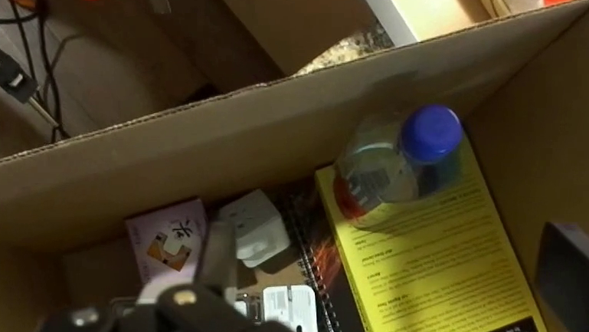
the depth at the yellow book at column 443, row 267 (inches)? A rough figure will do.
19
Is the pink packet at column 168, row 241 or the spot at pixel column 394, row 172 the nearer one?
spot at pixel column 394, row 172
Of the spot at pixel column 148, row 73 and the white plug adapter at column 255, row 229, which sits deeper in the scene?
spot at pixel column 148, row 73
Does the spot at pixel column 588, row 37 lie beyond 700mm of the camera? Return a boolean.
False
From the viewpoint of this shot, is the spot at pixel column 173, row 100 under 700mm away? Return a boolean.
False
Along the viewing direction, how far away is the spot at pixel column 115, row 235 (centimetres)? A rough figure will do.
48
